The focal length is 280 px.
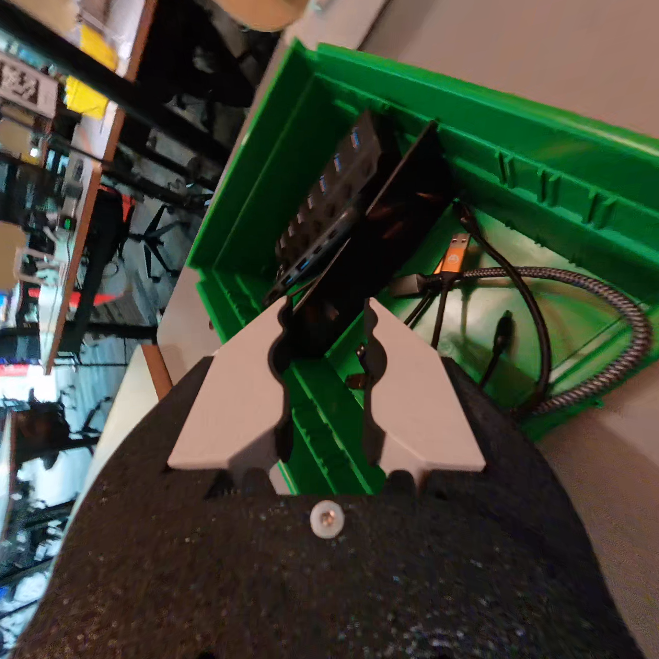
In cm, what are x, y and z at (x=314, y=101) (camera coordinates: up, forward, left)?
(19.9, 24.1, 1.3)

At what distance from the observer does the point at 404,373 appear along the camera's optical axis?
8.8 cm

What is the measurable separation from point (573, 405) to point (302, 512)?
0.139 m

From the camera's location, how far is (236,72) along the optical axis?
59.78 inches

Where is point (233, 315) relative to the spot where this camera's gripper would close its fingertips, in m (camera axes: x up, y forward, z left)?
(-0.001, 0.107, 0.091)

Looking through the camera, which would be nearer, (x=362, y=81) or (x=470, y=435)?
(x=470, y=435)

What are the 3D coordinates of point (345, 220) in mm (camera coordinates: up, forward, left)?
(70, 178, -11)

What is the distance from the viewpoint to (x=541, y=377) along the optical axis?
132 mm

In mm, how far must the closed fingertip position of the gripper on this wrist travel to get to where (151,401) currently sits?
497

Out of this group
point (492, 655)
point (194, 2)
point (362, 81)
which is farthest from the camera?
point (194, 2)

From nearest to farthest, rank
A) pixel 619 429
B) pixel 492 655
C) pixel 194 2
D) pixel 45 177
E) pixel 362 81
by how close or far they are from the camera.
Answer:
pixel 492 655 < pixel 619 429 < pixel 362 81 < pixel 194 2 < pixel 45 177

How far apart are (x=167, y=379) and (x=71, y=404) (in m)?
5.265

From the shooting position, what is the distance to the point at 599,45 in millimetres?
176

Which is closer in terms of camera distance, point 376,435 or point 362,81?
point 376,435

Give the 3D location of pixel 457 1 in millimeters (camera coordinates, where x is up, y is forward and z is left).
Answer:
(283, 238, -111)

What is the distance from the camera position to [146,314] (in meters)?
2.643

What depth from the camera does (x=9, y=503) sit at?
1994mm

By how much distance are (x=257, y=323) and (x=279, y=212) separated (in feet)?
0.727

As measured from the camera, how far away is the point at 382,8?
28.9 cm

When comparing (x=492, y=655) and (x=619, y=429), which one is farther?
(x=619, y=429)

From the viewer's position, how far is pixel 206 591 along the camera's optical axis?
0.137 ft

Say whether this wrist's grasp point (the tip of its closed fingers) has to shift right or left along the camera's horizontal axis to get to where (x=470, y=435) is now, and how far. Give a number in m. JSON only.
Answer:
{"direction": "right", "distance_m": 0.035}

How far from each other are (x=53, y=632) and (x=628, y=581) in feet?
0.793

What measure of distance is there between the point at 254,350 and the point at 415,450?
0.060 m

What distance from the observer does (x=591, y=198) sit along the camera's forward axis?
11.4 centimetres

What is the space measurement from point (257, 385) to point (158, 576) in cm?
4.6

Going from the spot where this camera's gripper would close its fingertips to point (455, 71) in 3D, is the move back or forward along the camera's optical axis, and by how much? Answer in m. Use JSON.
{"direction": "forward", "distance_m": 0.080}
